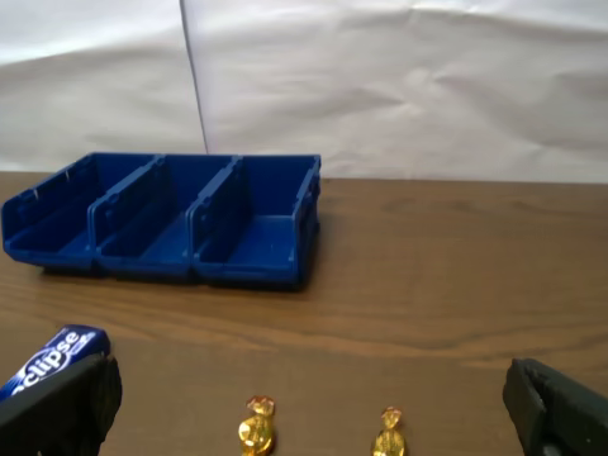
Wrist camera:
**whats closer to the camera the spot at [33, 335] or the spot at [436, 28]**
That would be the spot at [33, 335].

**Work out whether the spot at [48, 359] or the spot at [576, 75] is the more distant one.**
It would be the spot at [576, 75].

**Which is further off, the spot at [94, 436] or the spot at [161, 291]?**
The spot at [161, 291], it's more distant.

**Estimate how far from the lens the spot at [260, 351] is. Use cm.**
The camera is 33.0 centimeters from the spot at [260, 351].

